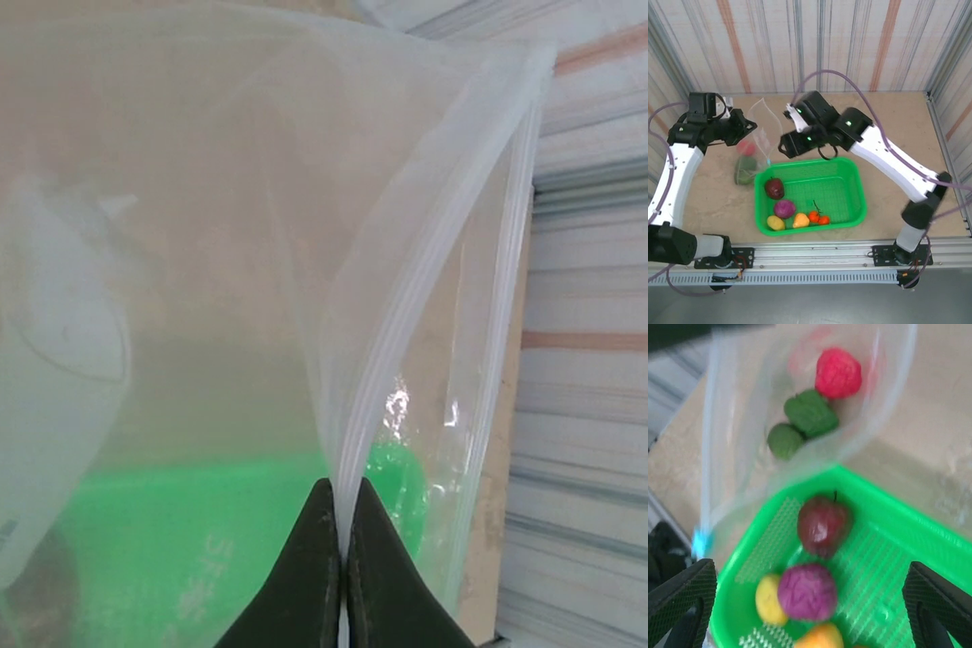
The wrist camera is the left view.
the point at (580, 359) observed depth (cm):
82.2
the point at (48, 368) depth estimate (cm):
32.7
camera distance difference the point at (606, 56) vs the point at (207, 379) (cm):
18.6
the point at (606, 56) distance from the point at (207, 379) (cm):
56.7
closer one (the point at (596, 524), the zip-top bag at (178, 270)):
zip-top bag at (178, 270)
